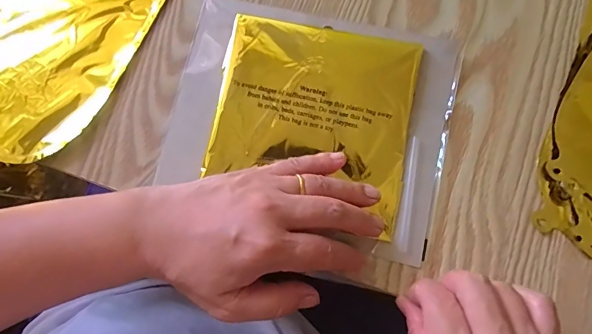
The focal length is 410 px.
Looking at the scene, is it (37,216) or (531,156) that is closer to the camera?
(37,216)

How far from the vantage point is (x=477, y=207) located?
11.29 inches

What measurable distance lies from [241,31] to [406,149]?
14.9 cm

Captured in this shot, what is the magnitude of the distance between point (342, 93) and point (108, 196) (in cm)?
16.8

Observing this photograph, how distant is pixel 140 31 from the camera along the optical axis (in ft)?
1.012

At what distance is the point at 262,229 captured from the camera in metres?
0.224

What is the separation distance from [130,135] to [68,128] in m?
0.044

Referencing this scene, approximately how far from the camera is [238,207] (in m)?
0.233

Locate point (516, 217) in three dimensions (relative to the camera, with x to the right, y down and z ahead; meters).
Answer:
(0.153, 0.035, 0.285)

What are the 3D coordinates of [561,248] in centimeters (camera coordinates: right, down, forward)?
(18.0, 5.5, 28.1)

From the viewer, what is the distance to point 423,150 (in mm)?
290

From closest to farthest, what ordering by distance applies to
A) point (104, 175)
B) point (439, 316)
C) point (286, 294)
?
point (439, 316) < point (286, 294) < point (104, 175)

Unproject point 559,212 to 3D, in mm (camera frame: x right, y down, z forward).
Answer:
(182, 31, 285)

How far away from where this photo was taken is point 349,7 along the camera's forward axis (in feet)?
1.027

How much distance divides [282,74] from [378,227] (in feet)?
0.414

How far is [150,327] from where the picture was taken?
34.9cm

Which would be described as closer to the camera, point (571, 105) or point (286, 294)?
point (286, 294)

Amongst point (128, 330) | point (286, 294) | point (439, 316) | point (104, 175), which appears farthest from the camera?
point (128, 330)

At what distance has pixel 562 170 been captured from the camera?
0.288m

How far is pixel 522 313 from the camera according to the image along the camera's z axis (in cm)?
22.3

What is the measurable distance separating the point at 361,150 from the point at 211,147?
4.19 inches

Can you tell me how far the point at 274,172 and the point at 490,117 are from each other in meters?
0.165

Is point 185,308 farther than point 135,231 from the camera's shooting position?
Yes
